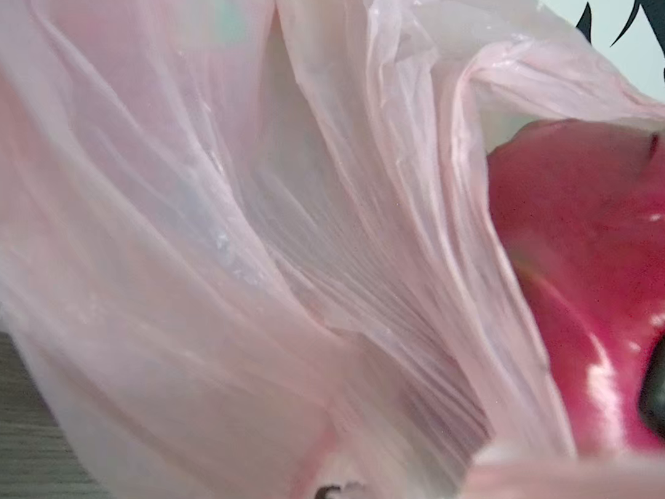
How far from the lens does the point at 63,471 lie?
146 millimetres

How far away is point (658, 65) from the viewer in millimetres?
704

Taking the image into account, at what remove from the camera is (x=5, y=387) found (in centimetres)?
14.3

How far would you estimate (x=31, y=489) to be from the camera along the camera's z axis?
5.48 inches

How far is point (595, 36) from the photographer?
0.664 meters

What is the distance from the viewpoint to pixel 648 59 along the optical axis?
2.284ft

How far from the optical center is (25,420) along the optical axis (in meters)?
0.144
